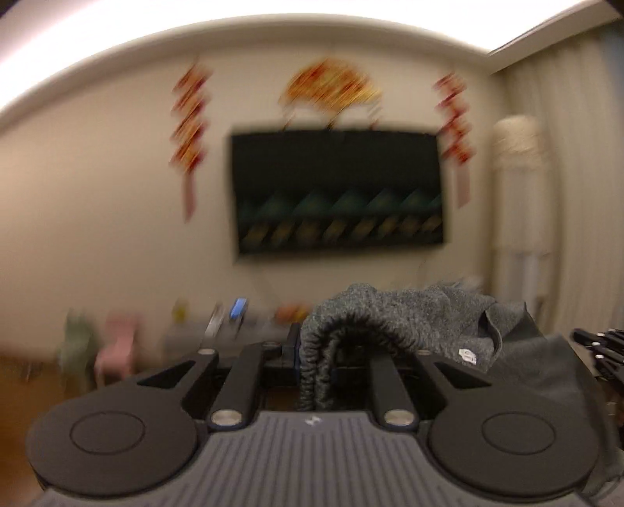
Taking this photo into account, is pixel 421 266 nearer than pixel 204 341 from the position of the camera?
No

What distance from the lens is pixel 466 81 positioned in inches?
70.94

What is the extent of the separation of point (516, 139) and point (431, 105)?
0.68 m

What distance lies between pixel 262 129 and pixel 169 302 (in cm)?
130.8

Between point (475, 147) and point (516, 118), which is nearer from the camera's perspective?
point (516, 118)

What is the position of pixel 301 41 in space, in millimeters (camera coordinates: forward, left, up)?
(1659, 107, 1667)

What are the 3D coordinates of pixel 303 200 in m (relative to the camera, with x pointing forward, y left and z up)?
(1.727, 0.078, 0.411)

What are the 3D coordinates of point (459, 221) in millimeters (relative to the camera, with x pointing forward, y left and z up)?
(1971, -1066, 351)

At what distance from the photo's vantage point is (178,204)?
1744 millimetres

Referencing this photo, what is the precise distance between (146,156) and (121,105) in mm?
530

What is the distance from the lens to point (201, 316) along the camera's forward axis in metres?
1.89

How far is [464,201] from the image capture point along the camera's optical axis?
1948 mm

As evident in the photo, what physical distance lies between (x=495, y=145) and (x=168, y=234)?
7.880 feet

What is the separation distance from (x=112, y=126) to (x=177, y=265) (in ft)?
3.97

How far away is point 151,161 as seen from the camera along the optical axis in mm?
1671

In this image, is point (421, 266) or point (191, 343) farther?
point (421, 266)

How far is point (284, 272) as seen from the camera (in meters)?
1.90

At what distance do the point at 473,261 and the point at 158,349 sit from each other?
249.1 cm

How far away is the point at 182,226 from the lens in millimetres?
1769

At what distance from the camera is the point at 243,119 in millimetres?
1707

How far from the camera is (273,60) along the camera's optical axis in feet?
5.46
